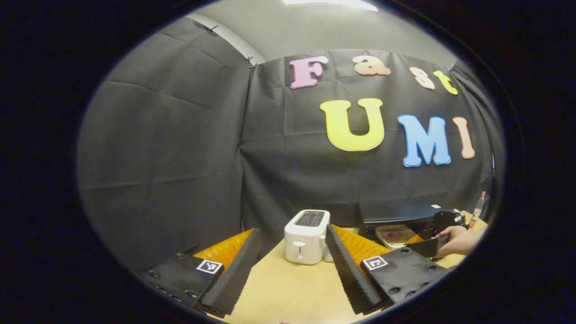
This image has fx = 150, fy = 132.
Can you tell me whether the point at x=335, y=182 or the white toaster @ x=306, y=236 is closer to the camera? Reply in plain English.
Answer: The white toaster @ x=306, y=236 is closer.
Can you tell me whether the point at x=272, y=120 or the point at x=228, y=264 is closer to the camera? Reply in plain English.
Answer: The point at x=228, y=264 is closer.
Can you tell me whether the oven @ x=396, y=211 or the point at x=357, y=169 is closer to the camera? Reply in plain English.
Answer: The oven @ x=396, y=211 is closer.
Can you tell me whether the point at x=252, y=232 or the point at x=359, y=243 is closer to the camera? Reply in plain English.
Answer: The point at x=359, y=243 is closer.
what is distance of the point at x=286, y=159 to the camera
Reply in plain English.
Answer: 0.796m or so.
Quick check: how far is the white toaster @ x=306, y=236 from the oven @ x=396, y=211? Reply in plain English.
Answer: Somewhere around 0.320m.
Estimate the true distance between the point at x=335, y=182 and the point at x=272, y=120. Reply in plain English.
Answer: Estimated: 0.559m.
